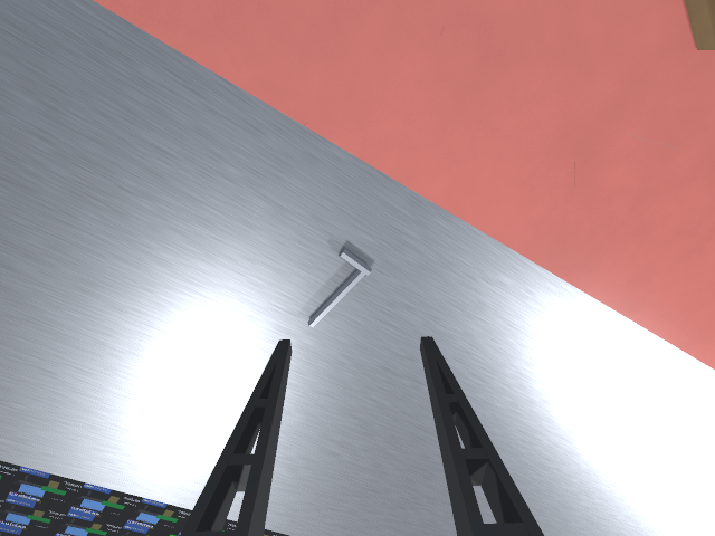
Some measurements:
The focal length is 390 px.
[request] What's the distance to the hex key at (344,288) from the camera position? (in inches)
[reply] Looks like 9.7 inches.
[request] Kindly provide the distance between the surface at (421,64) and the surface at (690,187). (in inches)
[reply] About 7.3 inches.
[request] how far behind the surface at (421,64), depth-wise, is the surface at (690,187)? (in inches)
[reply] Close to 1.7 inches.
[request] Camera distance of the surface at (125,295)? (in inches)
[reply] About 9.6 inches from the camera.
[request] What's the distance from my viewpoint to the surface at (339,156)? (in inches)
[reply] Roughly 8.3 inches from the viewpoint.
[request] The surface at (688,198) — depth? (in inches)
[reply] Maybe 9.4 inches.
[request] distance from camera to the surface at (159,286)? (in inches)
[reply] I'd estimate 9.5 inches.
